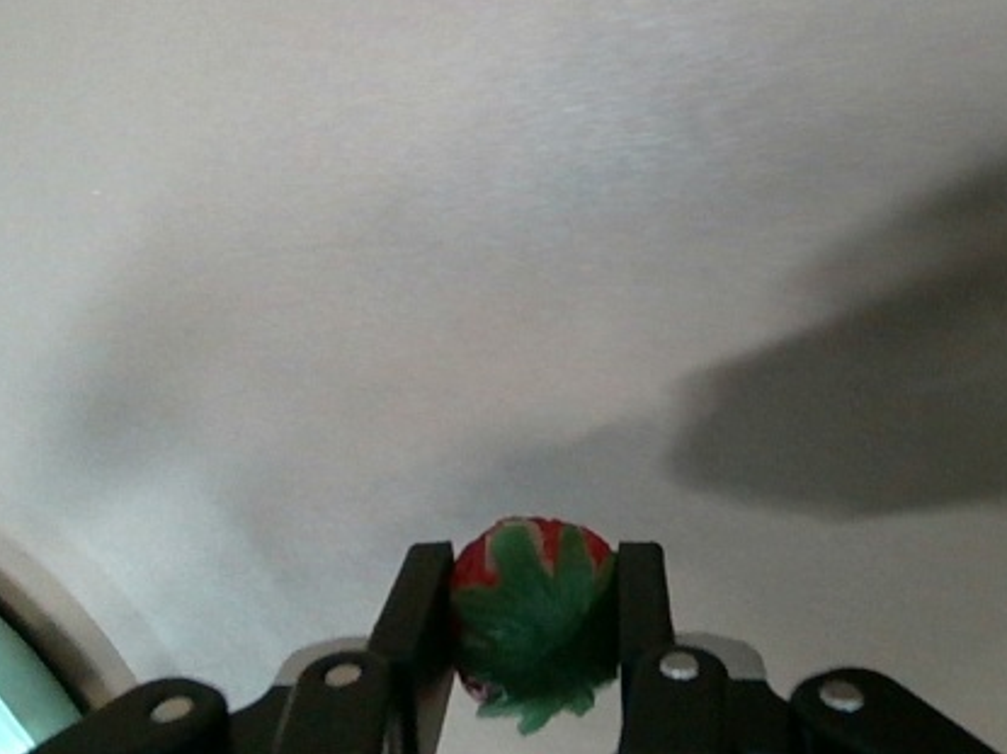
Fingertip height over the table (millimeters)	41
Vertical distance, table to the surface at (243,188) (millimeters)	0
